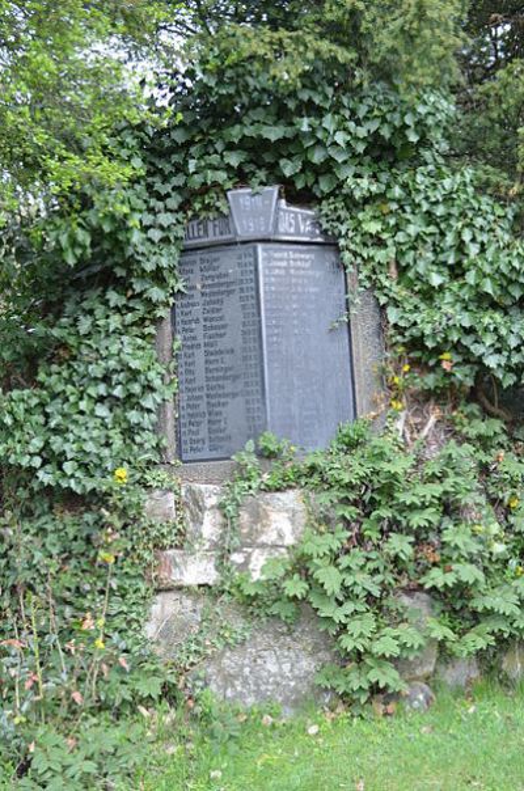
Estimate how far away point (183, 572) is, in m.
5.46
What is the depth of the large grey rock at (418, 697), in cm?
510.2
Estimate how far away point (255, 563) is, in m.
5.43
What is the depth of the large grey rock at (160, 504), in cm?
559.8
